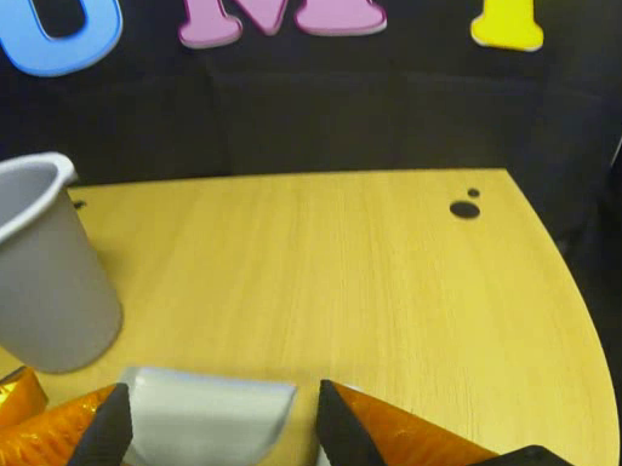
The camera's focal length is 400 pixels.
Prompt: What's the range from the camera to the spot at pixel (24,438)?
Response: Approximately 7.5 cm.

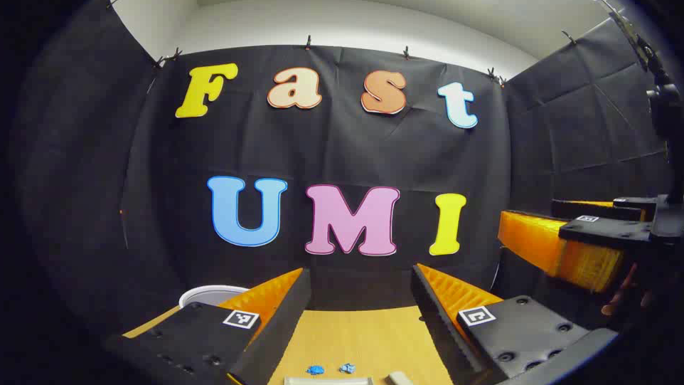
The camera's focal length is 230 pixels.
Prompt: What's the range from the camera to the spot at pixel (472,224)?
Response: Approximately 80.8 cm.

